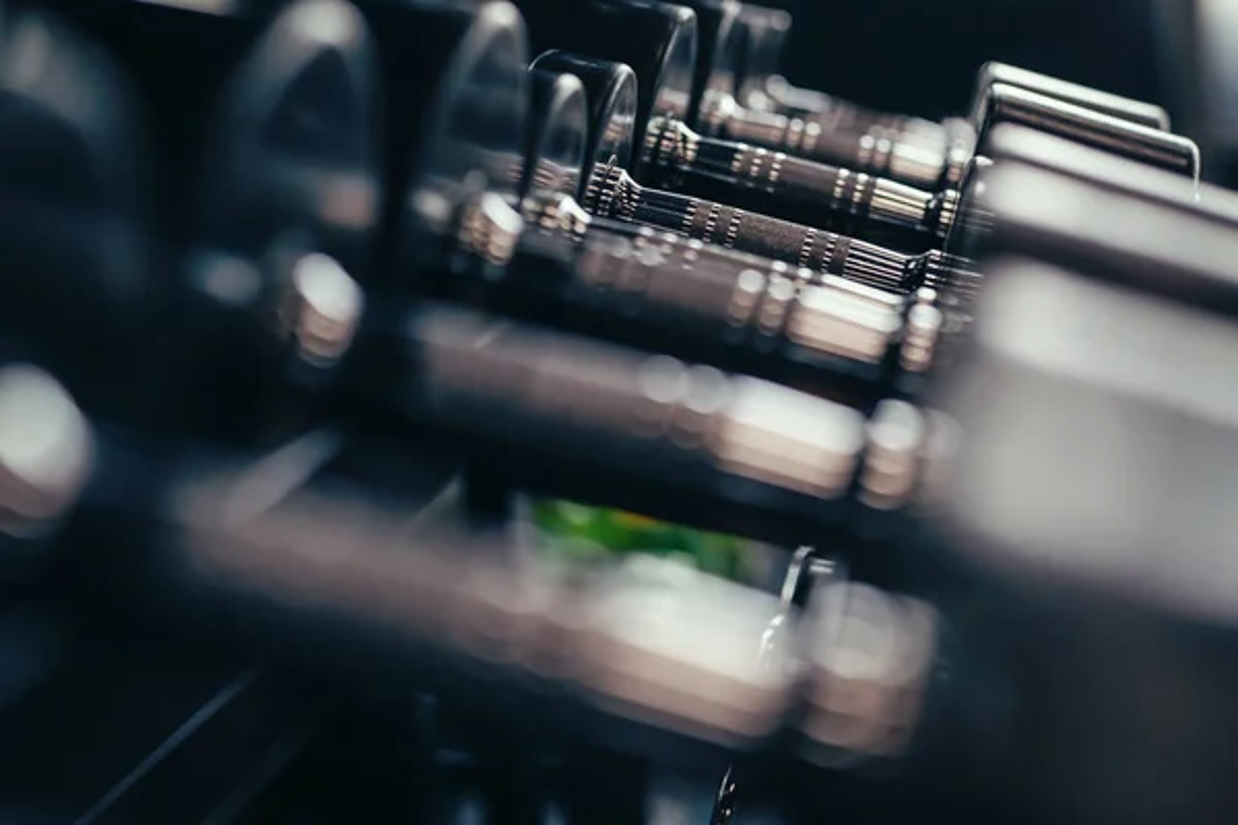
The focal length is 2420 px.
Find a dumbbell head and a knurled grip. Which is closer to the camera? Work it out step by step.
Dumbbell head: pixel (1065, 95), depth ≈ 102.0 cm
Knurled grip: pixel (752, 232), depth ≈ 85.6 cm
Compare the depths: 85.6 < 102.0
Closer: knurled grip
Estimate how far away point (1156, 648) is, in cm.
57.5
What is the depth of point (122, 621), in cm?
60.8
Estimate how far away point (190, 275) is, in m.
0.623
